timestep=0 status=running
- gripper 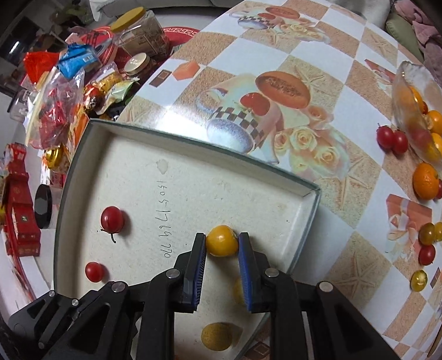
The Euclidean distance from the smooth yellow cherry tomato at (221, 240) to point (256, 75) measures 0.151 m.
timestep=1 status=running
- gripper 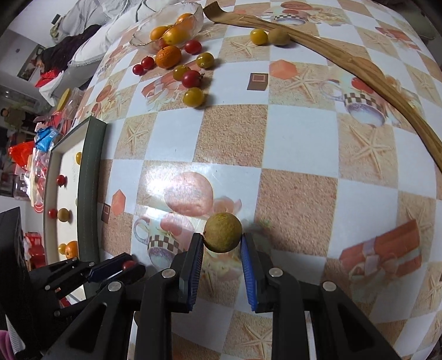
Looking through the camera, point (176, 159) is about 0.181 m away.
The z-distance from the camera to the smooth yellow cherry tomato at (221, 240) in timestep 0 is 0.109 m.
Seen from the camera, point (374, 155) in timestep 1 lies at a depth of 0.116 m.
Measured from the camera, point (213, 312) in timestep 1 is 0.137 m away.
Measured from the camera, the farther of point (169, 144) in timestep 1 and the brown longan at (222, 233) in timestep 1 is point (169, 144) in timestep 1.
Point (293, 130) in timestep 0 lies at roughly 0.137 m from the camera.
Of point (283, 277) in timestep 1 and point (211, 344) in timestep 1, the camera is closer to point (283, 277) in timestep 1.
